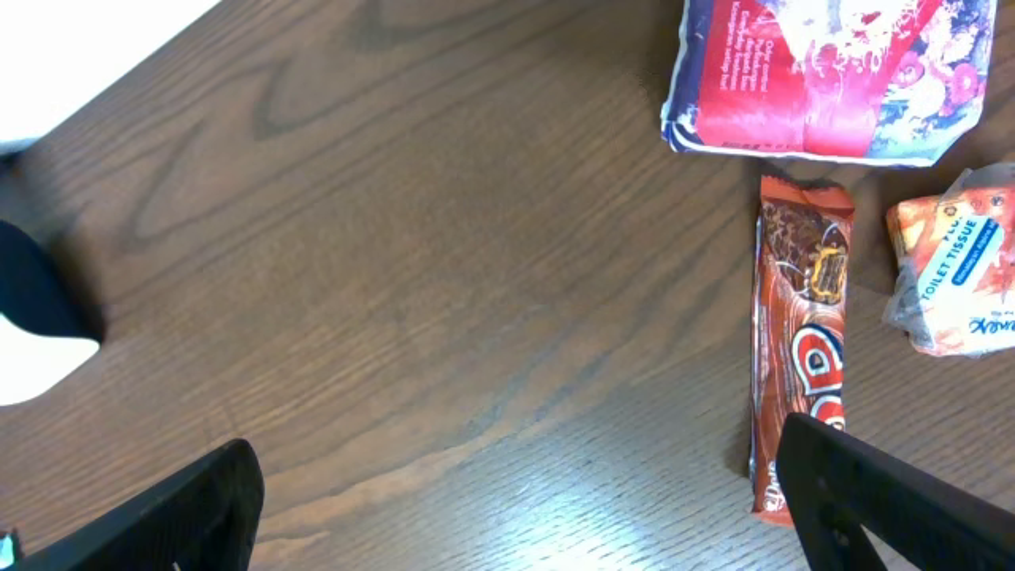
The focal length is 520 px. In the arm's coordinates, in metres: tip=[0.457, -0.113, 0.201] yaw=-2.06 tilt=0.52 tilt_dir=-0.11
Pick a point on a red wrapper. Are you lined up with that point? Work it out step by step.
Red wrapper: at (804, 221)
Where the gripper would land: (578, 360)
Gap right in the image ~ 0.117 m
Gap up in the image ~ 0.076 m
Image right, in the arm's axes = (cos(yaw), sin(yaw)) = (cos(-2.06), sin(-2.06)) = (-0.470, -0.883)
Image up, in the arm's axes = (-sin(yaw), cos(yaw)) = (0.883, -0.470)
Move = gap right * image right + gap up * image up = 0.117 * (-0.470, -0.883) + 0.076 * (0.883, -0.470) = (0.012, -0.139) m
New position = tip + move = (0.457, -0.113) + (0.012, -0.139) = (0.469, -0.252) m
Length of the move = sqrt(0.012**2 + (-0.139)**2) = 0.140 m
Lined up (within 0.02 m)? 0.140 >= 0.02, so no
